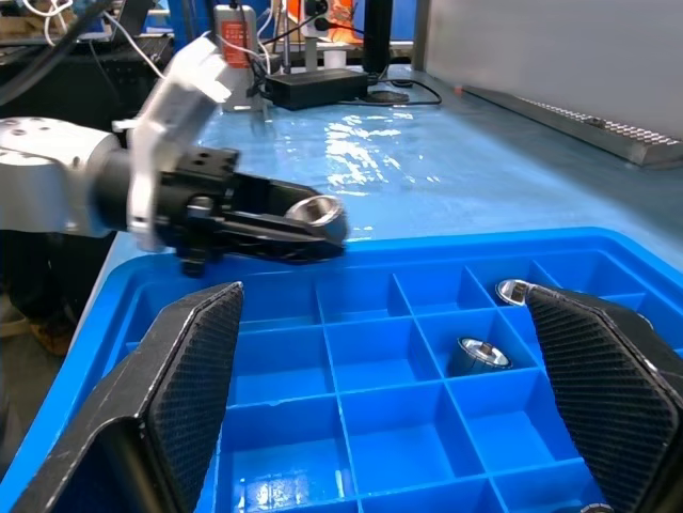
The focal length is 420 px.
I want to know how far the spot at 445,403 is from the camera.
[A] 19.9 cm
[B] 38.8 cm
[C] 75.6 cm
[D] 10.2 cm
A
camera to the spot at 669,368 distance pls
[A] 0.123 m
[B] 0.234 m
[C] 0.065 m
C
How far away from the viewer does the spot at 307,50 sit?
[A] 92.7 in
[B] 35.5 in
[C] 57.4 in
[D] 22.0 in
B
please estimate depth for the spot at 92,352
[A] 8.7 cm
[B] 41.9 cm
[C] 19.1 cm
C
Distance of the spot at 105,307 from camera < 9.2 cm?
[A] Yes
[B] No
B
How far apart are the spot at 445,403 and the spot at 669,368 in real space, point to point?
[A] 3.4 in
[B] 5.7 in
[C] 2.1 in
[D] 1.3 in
B
